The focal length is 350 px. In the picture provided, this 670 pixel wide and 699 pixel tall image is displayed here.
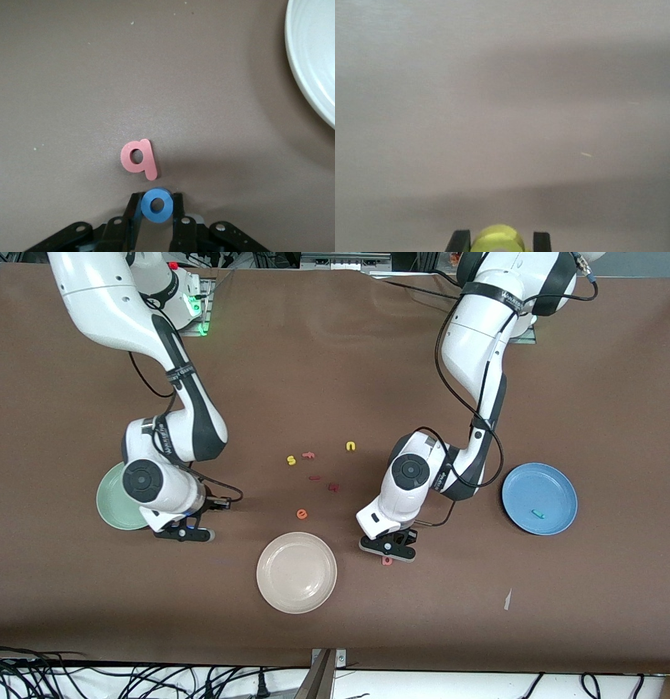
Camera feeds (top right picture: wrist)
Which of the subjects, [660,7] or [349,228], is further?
[349,228]

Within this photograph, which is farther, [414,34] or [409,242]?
[409,242]

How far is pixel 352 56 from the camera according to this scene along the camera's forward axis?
0.201m

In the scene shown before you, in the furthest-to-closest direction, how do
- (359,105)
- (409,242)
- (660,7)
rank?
(409,242) → (359,105) → (660,7)

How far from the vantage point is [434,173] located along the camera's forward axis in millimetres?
216

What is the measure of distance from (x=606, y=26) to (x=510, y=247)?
0.123 metres

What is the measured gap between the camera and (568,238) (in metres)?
0.222

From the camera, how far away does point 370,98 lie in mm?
207

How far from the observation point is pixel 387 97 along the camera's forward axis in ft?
0.676

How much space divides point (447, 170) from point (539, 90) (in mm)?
73

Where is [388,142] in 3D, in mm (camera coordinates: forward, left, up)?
(214, 67, -10)

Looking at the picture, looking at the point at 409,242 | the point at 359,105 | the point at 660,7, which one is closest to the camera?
the point at 660,7

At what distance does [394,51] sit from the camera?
19.9 centimetres

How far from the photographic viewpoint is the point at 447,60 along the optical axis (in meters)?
0.198

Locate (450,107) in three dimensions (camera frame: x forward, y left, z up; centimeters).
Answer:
(20.5, 2.9, 1.1)

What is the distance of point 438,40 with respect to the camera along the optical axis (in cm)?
19.5

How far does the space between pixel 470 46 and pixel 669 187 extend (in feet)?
0.473

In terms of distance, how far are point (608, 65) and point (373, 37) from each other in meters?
0.130

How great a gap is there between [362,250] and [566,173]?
14.1 centimetres

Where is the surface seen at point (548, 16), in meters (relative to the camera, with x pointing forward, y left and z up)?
(0.187, -0.025, 0.058)

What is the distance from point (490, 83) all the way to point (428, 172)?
0.066 meters

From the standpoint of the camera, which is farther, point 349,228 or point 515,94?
point 349,228

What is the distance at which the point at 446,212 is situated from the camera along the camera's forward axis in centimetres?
22.3
